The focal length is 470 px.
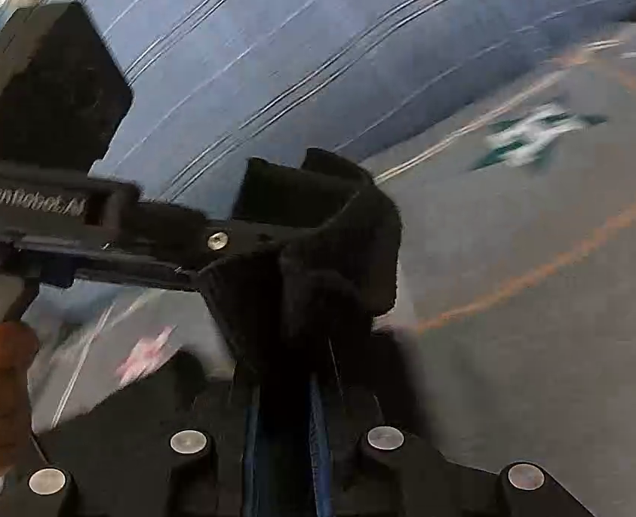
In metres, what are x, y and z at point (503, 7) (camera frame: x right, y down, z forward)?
(0.209, -0.267, 0.424)

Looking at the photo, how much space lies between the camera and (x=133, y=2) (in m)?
0.51

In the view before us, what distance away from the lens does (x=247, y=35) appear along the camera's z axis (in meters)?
0.49

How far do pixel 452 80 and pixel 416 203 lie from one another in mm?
215

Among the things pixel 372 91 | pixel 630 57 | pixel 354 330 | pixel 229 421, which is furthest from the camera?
pixel 372 91

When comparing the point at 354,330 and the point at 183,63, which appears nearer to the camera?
the point at 354,330

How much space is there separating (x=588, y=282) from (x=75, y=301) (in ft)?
2.38

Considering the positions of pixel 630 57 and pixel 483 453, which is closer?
pixel 483 453

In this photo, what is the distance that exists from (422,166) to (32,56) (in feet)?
1.02

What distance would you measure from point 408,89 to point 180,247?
1.396 ft

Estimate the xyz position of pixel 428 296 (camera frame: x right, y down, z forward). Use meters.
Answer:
(0.065, 0.023, 0.268)

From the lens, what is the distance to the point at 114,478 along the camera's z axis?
68 mm

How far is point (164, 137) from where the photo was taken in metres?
0.56

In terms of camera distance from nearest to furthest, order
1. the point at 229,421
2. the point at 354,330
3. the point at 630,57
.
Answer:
the point at 229,421
the point at 354,330
the point at 630,57

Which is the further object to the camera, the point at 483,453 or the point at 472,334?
the point at 472,334

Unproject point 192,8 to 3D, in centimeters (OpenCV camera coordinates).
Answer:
(-15.1, -30.7, 49.8)

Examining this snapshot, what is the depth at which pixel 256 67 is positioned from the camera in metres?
0.51

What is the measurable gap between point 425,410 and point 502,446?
1.81 inches

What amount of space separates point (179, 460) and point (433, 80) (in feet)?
1.60

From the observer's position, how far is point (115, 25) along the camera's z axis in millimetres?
527

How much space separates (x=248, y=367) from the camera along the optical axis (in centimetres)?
10.1

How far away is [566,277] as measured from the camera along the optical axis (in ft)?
0.70

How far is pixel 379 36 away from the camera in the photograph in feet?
1.52
